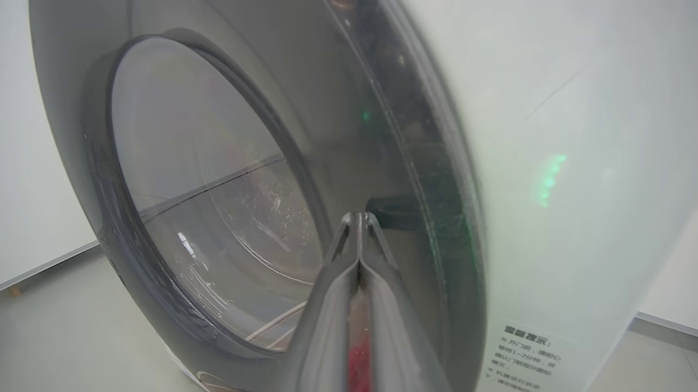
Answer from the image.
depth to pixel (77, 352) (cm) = 56.0
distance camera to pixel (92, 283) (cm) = 74.4
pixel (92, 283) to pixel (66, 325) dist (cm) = 14.8
